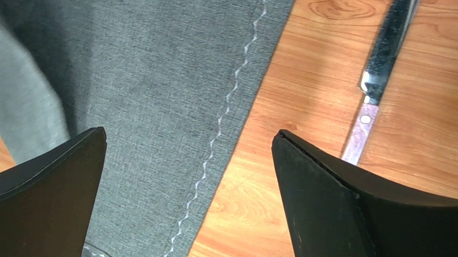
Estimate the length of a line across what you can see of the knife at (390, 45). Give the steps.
Actual span ≈ 1.8 cm
Opposite edges: (375, 40), (399, 49)
Apparent span = sqrt((399 - 375)^2 + (49 - 40)^2) = 26 px
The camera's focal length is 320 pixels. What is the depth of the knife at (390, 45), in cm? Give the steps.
Depth = focal length * actual span / apparent span = 320 * 1.8 / 26 = 22.2 cm
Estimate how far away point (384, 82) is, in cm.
23.7
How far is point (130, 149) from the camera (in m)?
0.32
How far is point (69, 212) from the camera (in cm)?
10.7
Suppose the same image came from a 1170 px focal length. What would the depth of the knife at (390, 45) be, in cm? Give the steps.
Depth = focal length * actual span / apparent span = 1170 * 1.8 / 26 = 81.0 cm
